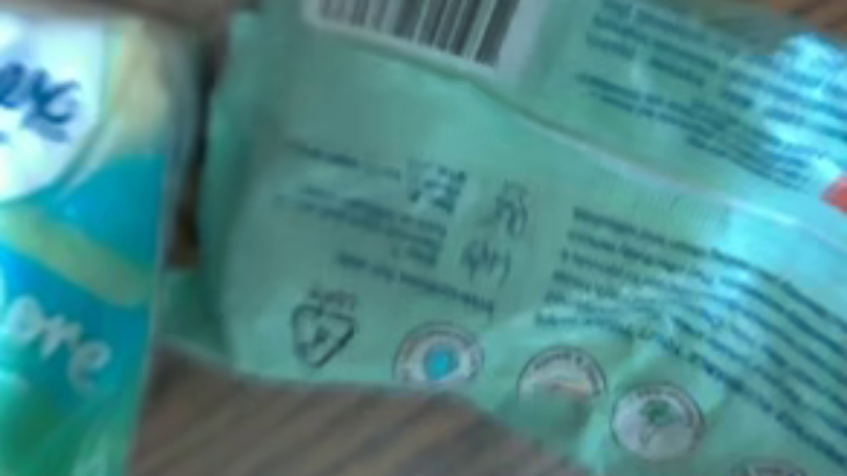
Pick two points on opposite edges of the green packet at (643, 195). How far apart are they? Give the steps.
Real size ≈ 6.6 cm
Opposite edges: (535, 437), (731, 0)
Size in pixels = √((731 − 535)² + (437 − 0)²) = 479 px
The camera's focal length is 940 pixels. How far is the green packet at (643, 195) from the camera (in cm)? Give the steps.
Depth = focal length × real size / size in pixels = 940 × 6.6 / 479 = 13.0 cm
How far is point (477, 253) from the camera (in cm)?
12.9
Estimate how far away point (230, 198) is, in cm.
13.3
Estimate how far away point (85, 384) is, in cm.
13.0
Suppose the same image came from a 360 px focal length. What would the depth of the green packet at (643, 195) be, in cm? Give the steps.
Depth = focal length × real size / size in pixels = 360 × 6.6 / 479 = 5.0 cm
